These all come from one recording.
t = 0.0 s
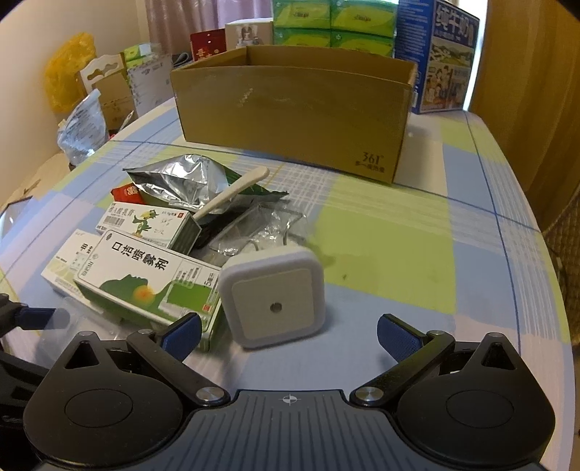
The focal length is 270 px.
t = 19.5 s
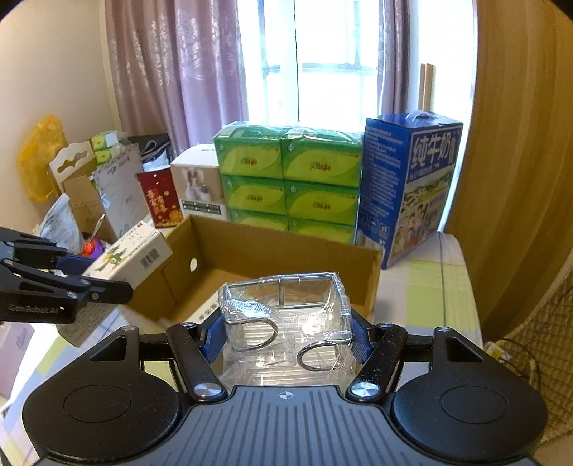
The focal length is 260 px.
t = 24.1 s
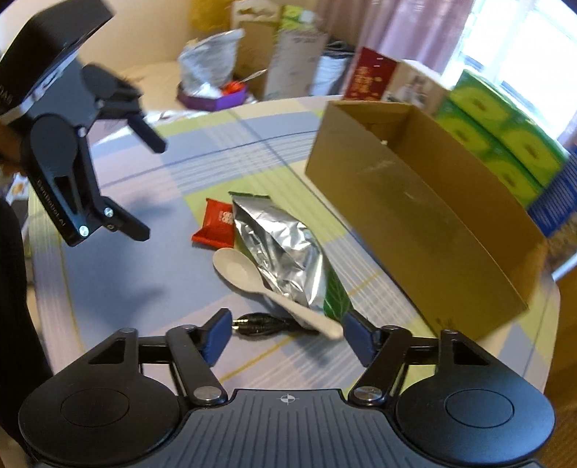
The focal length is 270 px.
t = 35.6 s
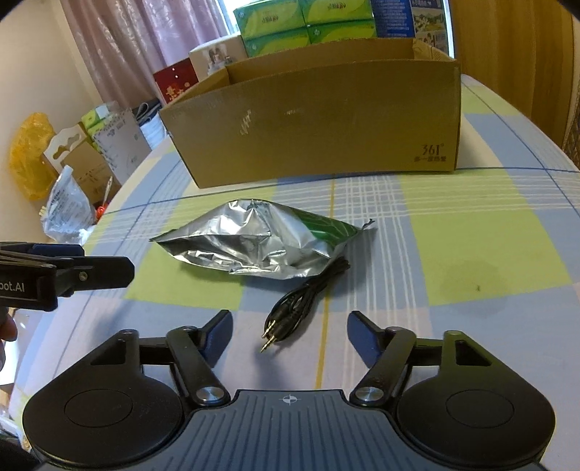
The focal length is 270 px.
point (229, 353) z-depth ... 0.184 metres.
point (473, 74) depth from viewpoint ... 0.468 metres.
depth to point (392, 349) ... 0.079 metres.
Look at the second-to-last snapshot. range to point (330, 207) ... 0.378 metres.
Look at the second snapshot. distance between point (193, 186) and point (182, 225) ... 0.130 metres.
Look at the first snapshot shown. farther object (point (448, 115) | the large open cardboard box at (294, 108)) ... Point (448, 115).
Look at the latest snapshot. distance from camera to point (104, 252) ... 0.325 metres.
